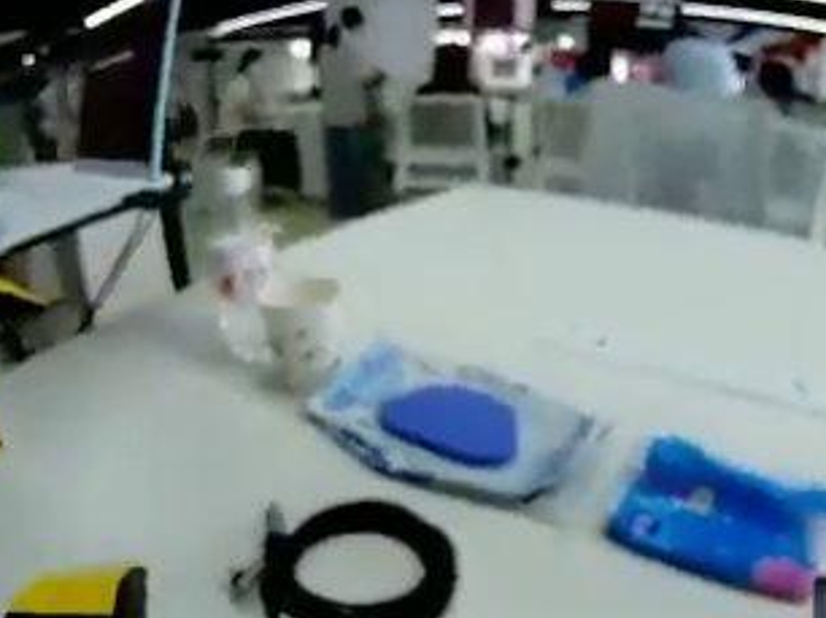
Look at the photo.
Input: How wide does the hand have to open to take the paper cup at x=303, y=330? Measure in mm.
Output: 61 mm.
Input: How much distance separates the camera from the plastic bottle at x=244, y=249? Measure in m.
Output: 0.471 m.
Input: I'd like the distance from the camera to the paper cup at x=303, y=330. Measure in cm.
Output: 44.0 cm.
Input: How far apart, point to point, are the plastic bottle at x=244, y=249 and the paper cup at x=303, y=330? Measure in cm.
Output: 10.2 cm.
